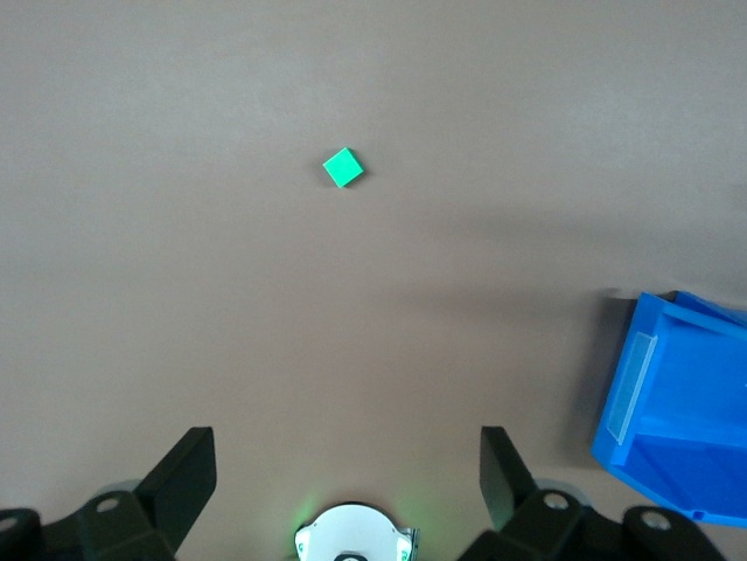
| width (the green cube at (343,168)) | 3.7 cm |
